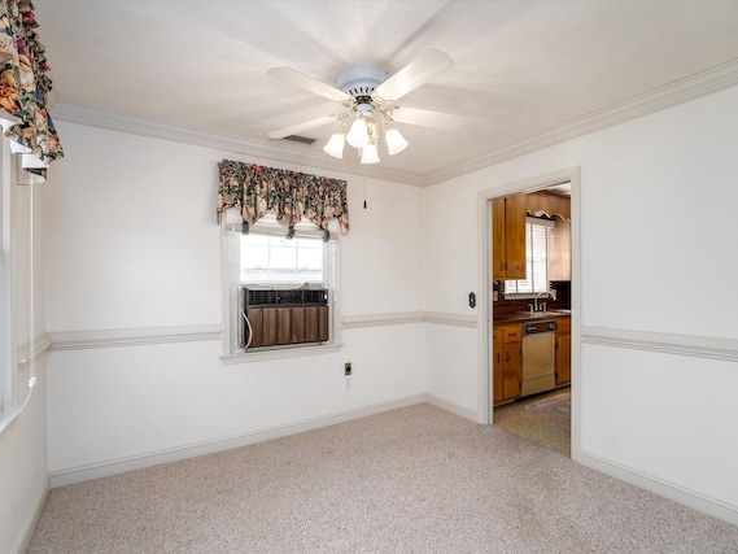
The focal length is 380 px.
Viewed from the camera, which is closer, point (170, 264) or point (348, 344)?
point (170, 264)

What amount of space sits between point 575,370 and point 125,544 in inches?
118

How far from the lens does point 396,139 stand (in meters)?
2.07

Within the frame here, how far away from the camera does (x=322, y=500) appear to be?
2.35 m

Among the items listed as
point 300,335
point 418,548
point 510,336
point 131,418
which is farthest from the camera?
point 510,336

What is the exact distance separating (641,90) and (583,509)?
2560mm

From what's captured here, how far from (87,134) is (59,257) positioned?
2.81 ft

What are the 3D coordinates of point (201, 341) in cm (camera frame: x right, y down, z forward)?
(-131, 51, 300)

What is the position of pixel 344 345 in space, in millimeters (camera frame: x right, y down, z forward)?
(-237, 667, 3693)

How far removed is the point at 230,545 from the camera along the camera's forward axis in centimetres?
196

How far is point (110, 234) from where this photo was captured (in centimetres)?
268

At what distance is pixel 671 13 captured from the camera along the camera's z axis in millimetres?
1663

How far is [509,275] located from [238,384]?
311 centimetres

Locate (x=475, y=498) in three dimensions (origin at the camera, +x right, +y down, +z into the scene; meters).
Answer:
(0.66, 1.37, 2.34)

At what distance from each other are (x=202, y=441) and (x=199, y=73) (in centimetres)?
259

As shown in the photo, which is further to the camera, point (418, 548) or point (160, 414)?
point (160, 414)

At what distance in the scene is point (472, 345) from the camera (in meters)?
3.69

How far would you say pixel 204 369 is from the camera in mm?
3008

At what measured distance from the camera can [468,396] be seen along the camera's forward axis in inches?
147

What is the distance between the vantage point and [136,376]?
2763 millimetres

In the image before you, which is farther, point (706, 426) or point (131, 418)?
point (131, 418)

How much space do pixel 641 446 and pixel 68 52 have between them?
4.05 metres

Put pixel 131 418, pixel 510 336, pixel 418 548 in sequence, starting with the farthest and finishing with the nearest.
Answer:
pixel 510 336, pixel 131 418, pixel 418 548
